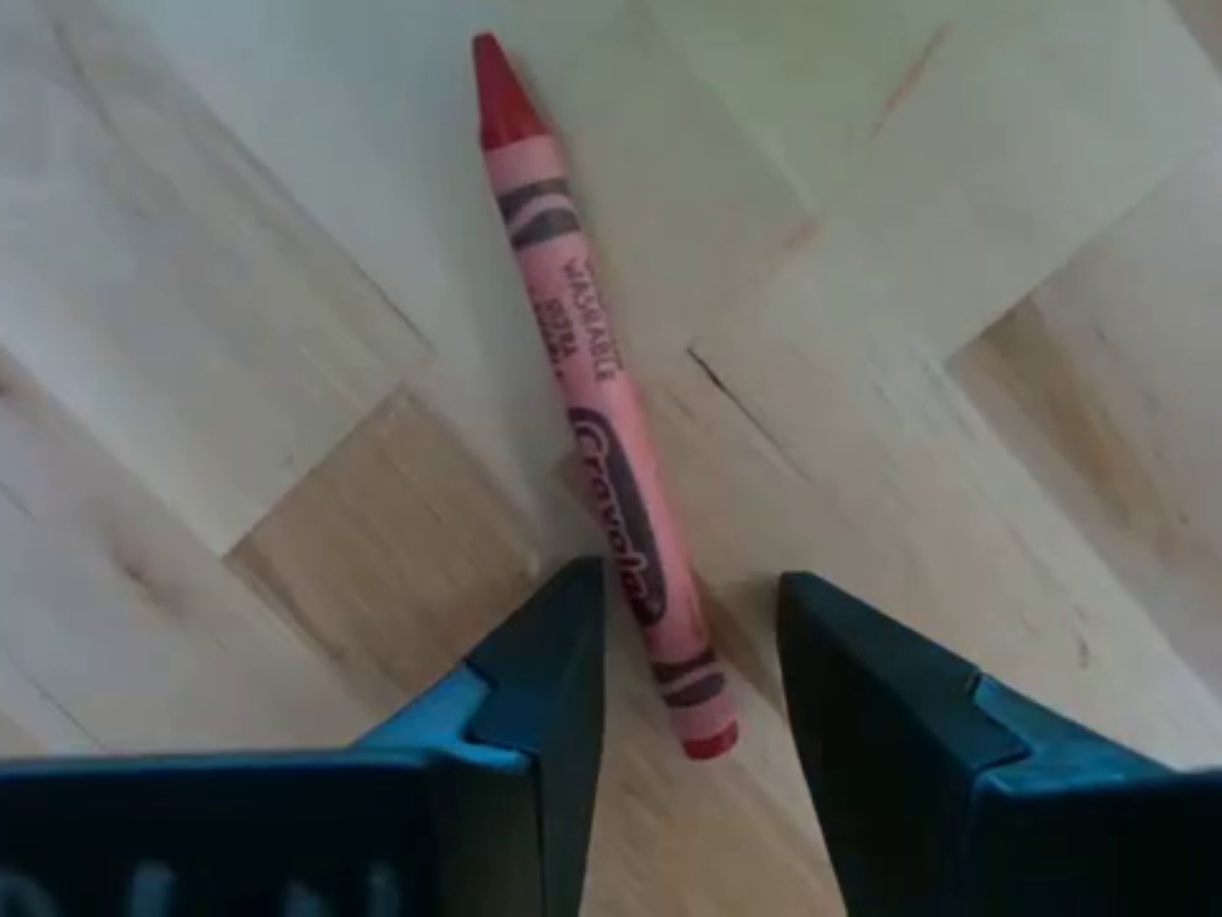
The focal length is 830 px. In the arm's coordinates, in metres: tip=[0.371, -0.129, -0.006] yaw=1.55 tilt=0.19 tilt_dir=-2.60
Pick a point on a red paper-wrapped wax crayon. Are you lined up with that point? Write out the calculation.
Red paper-wrapped wax crayon: at (596, 411)
Where the gripper would land: (714, 599)
Error right in the image: about -0.015 m
Error up in the image: about 0.025 m
Image right, in the arm's axes = (cos(yaw), sin(yaw)) = (cos(1.55), sin(1.55)) = (0.021, 1.000)
Image up, in the arm's axes = (-sin(yaw), cos(yaw)) = (-1.000, 0.021)
Move = error right * image right + error up * image up = -0.015 * (0.021, 1.000) + 0.025 * (-1.000, 0.021) = (-0.025, -0.014) m
Target = tip + move = (0.371, -0.129) + (-0.025, -0.014) = (0.346, -0.143) m
Length of the move = sqrt((-0.025)^2 + (-0.014)^2) = 0.029 m
Lined up (within 0.02 m)? 0.029 >= 0.02, so no
